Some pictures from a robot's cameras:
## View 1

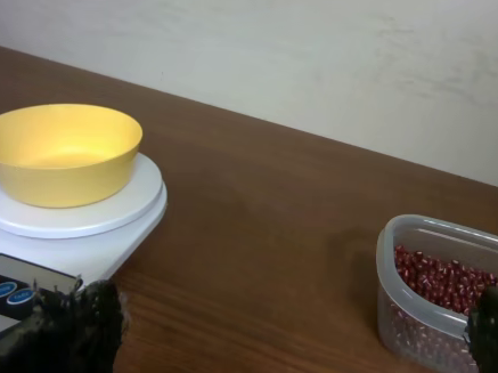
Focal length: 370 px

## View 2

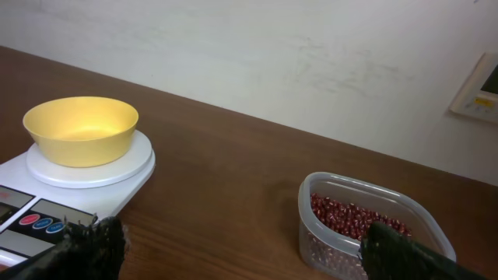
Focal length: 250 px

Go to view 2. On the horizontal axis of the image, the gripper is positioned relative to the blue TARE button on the right.
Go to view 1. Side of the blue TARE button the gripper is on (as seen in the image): right
